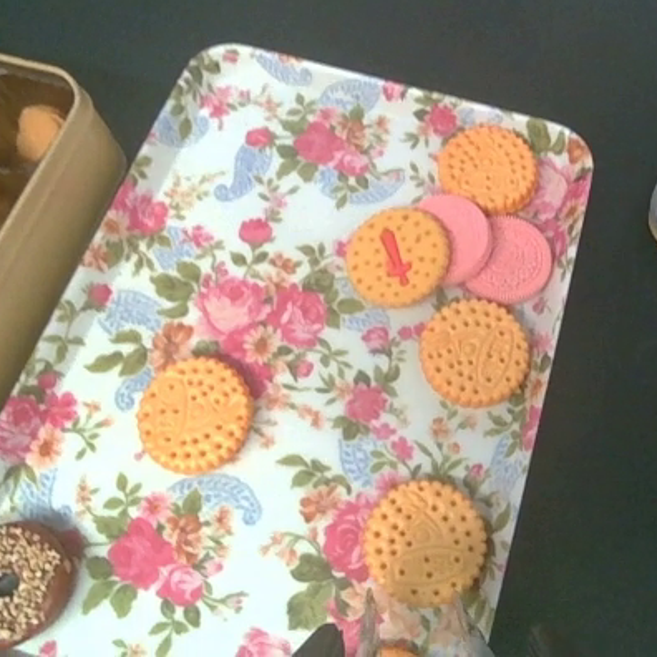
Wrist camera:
### Sliding the round orange cookie seen at 196,403 straight sideways out of the frame, which way is the longer trip, left or right?
right

### Which of the round golden cookie seen at 400,249 or the round orange cookie seen at 196,403 leaves more empty space between itself and the bottom of the image?
the round golden cookie

### A tool is carried from the round golden cookie seen at 400,249 straight over to the round orange cookie seen at 196,403. Does it head right or left in the picture?
left

